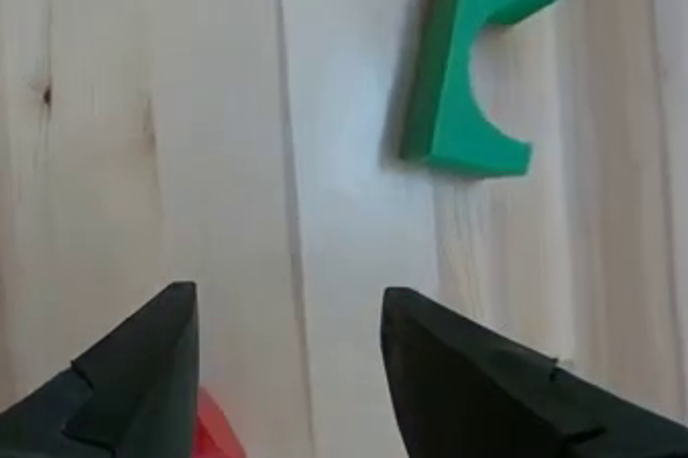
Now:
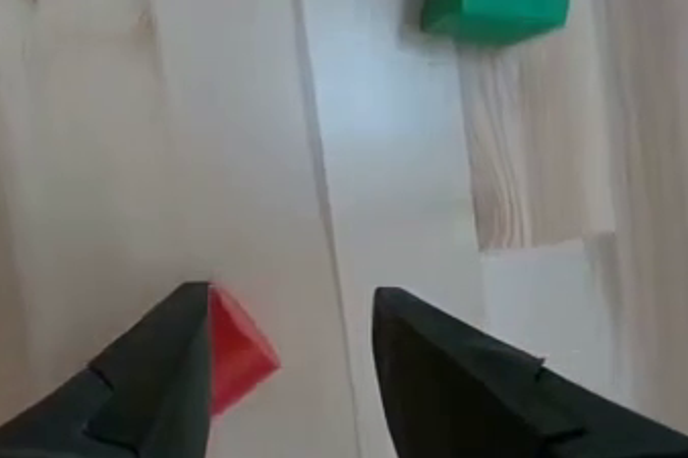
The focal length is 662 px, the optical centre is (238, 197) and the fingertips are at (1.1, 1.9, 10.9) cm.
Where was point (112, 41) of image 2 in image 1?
[116, 151]
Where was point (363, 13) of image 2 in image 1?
[347, 140]
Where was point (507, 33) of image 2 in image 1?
[477, 172]
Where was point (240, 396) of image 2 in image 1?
out of view
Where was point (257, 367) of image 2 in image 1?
out of view
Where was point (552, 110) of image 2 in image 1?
[520, 239]
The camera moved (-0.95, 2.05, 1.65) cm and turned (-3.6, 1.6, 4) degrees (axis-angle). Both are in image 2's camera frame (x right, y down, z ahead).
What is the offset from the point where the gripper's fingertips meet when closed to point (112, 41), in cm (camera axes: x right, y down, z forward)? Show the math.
Same point in image 1: (116, 151)
Lens distortion: small
Corrected for the turn = (116, 151) rotated by (3.6, -1.6, -4) degrees = (92, 118)
Parallax in y = 118 - 41 = 77 px
Pixels from centre = 118 - 197 = -79 px
Depth = (focal length * move down - pixels from centre * move ahead) / parallax = (662 * 2.05 - (-79) * 1.65) / 77 = (1357.1 - (-130.35)) / 77 = 1487.45 / 77 = 19.3 cm
Right of the camera = (x - centre x) * depth / focal length = (112 - 238) * 19.3 / 662 = -3.7 cm
Down from the camera = (y - centre y) * depth / focal length = (41 - 197) * 19.3 / 662 = -4.5 cm
Offset = (right, down, depth) - fingertips = (-3.7, -4.5, 19.3) - (1.1, 1.9, 10.9) = (-4.8, -6.4, 8.4) cm
Would closing now pinch that exact spot? no
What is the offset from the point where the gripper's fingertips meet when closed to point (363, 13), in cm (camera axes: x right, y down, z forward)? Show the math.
Same point in image 1: (347, 140)
Lens distortion: small
Corrected for the turn = (347, 140) rotated by (3.6, -1.6, -4) degrees = (323, 91)
Parallax in y = 91 - 13 = 78 px
Pixels from centre = 91 - 197 = -106 px
Depth = (focal length * move down - pixels from centre * move ahead) / parallax = (662 * 2.05 - (-106) * 1.65) / 78 = (1357.1 - (-174.9)) / 78 = 1532 / 78 = 19.6 cm
Right of the camera = (x - centre x) * depth / focal length = (363 - 238) * 19.6 / 662 = 3.7 cm
Down from the camera = (y - centre y) * depth / focal length = (13 - 197) * 19.6 / 662 = -5.4 cm
Offset = (right, down, depth) - fingertips = (3.7, -5.4, 19.6) - (1.1, 1.9, 10.9) = (2.6, -7.3, 8.7) cm
Would closing now pinch that exact spot? no
